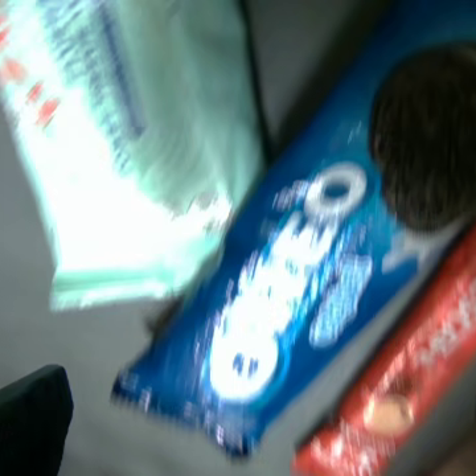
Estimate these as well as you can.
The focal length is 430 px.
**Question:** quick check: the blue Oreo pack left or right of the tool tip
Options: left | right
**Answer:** right

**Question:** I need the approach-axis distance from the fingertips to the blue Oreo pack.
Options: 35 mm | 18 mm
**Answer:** 35 mm

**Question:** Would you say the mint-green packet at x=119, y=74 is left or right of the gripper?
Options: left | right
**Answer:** left

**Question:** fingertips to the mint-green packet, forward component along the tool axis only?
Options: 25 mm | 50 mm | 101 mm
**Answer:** 50 mm

